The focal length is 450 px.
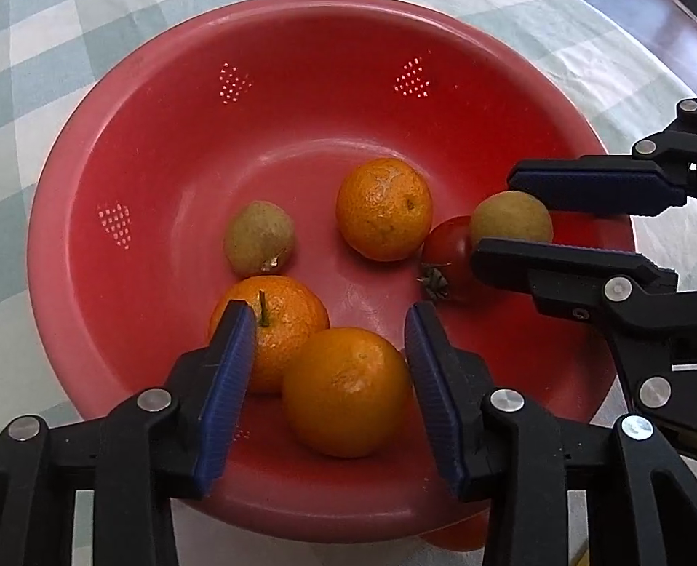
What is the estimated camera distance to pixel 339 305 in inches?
6.77

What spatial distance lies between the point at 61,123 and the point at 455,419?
0.749 ft

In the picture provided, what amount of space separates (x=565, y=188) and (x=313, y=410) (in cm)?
10.1

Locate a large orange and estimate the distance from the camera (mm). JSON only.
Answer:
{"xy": [347, 393], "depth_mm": 111}

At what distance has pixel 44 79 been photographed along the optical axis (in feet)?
0.657

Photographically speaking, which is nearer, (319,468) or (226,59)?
(319,468)

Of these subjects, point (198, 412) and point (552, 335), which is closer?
point (198, 412)

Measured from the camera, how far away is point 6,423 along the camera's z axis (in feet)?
0.447

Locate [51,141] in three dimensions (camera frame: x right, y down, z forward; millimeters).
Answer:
(-152, -66, 185)

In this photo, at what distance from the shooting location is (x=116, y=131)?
0.136 m

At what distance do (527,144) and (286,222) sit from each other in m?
0.099

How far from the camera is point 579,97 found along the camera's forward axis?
23.6cm

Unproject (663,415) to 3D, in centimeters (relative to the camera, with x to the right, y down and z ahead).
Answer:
(6.2, 3.0, 7.1)

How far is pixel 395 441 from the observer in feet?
0.409

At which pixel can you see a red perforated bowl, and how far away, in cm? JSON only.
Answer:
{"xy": [314, 6], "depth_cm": 16.3}

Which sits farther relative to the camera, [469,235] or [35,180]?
[35,180]

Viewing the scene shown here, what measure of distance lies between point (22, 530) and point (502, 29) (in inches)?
12.91

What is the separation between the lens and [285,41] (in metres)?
0.169

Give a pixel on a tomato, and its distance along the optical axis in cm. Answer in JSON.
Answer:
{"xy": [447, 255], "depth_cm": 15.5}

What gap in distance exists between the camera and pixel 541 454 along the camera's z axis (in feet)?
0.228
